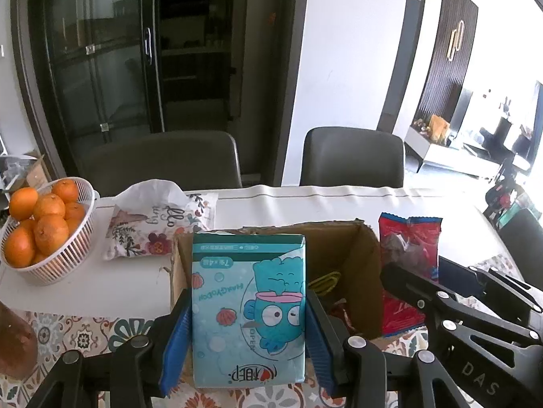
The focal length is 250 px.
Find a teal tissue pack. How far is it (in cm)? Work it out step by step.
Position in the image: (249, 281)
Opposite edges: (192, 310), (304, 310)
Apparent size = 304 - 192 = 112 px
Physical size ≈ 4.9 cm
Depth = focal length · physical size / apparent size = 250 · 4.9 / 112 = 10.9 cm
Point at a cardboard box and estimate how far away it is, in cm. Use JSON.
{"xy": [346, 247], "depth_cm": 31.8}
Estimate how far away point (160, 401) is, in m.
0.259
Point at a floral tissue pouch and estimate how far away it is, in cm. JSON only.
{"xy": [153, 211], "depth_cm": 39.9}
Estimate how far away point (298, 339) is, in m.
0.101
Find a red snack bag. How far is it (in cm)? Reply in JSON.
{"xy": [409, 241], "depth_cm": 13.3}
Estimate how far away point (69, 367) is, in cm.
5.6
